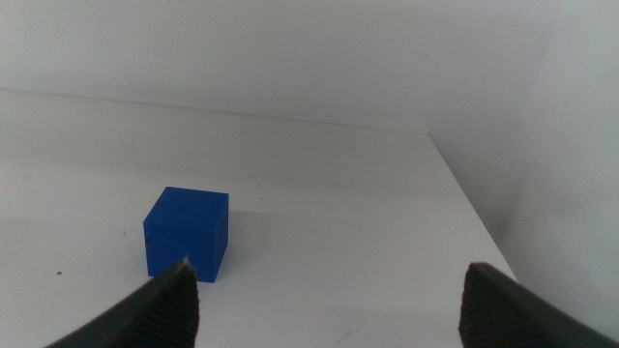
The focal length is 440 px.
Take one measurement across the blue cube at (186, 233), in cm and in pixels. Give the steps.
Real span ~ 6.7 cm
Endpoints: (143, 229), (227, 238)
Span in the image = sqrt((227 - 143)**2 + (238 - 229)**2) = 84 px
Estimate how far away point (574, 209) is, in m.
0.532
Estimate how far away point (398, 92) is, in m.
0.646
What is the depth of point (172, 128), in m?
0.577
